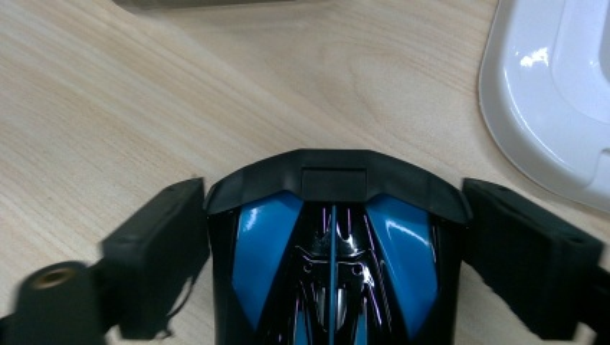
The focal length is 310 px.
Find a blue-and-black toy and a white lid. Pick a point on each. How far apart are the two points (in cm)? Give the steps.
Blue-and-black toy: at (340, 233), depth ≈ 7.5 cm
White lid: at (545, 68), depth ≈ 10.9 cm
Offset in the image plane ≈ 9.2 cm
Depth offset = 10.9 - 7.5 = 3.4 cm
Straight-line distance = √(offset in the image plane² + depth offset²) = √(9.2² + 3.4²) = 9.8 cm
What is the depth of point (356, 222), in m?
0.08
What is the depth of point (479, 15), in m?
0.13
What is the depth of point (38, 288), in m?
0.05
